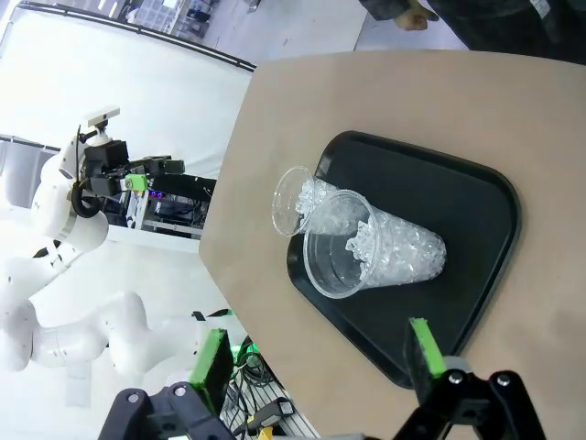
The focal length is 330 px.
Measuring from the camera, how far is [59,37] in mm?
1452

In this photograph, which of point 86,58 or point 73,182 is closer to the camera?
point 73,182

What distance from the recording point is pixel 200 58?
202.5cm

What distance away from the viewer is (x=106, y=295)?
158.9 centimetres

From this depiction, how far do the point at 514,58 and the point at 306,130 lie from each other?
393 millimetres

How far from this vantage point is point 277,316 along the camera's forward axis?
22.76 inches

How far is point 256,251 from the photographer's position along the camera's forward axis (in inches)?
26.25

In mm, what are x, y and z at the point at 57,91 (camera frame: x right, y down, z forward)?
(-1531, -900, 1577)

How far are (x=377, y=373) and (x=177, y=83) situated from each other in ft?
7.259

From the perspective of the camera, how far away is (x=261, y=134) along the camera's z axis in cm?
74.0

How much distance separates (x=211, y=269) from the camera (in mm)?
838

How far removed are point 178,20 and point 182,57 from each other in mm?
4470

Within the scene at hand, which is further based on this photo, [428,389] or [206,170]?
[206,170]

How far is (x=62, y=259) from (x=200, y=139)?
1.817m

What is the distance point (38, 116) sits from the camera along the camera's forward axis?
1.564m

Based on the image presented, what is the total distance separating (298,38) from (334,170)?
2.456 meters

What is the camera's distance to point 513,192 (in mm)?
273

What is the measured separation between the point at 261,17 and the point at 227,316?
359.7cm

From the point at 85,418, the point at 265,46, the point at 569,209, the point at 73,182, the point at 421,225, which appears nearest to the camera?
the point at 569,209

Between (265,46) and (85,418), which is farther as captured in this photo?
(265,46)

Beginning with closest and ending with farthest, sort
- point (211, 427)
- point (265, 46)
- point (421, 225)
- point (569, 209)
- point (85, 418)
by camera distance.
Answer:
point (211, 427)
point (569, 209)
point (421, 225)
point (85, 418)
point (265, 46)

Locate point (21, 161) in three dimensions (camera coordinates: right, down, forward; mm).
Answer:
(-4003, -1009, 3520)

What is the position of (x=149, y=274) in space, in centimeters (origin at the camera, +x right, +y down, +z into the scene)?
(-80.9, 24.7, 169.9)
